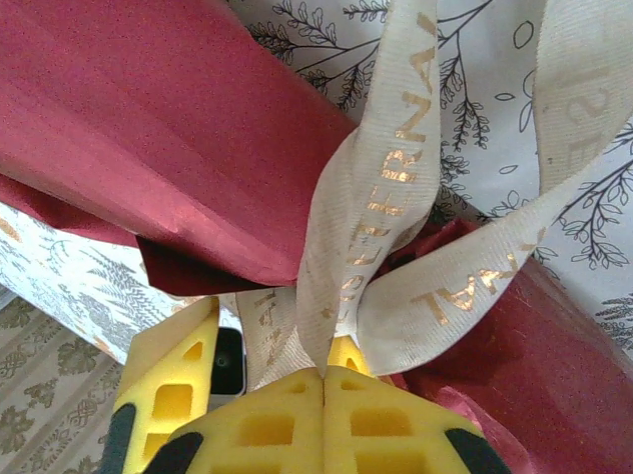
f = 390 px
**Question:** Which of these is closer to the viewer: the point at (526,464) or the point at (54,324)?
Options: the point at (54,324) | the point at (526,464)
**Answer:** the point at (526,464)

**Question:** I'd like the distance from the camera to the point at (333,456).
Options: 3.8 centimeters | 5.7 centimeters | 2.5 centimeters
**Answer:** 5.7 centimeters

**Question:** From the camera, how far is the point at (407,346)?
Options: 5.5 centimeters | 38.5 centimeters | 20.1 centimeters | 10.5 centimeters
**Answer:** 10.5 centimeters

**Question:** distance from camera to the point at (27,329)?
Options: 139.4 centimeters | 66.7 centimeters | 31.9 centimeters
**Answer:** 66.7 centimeters

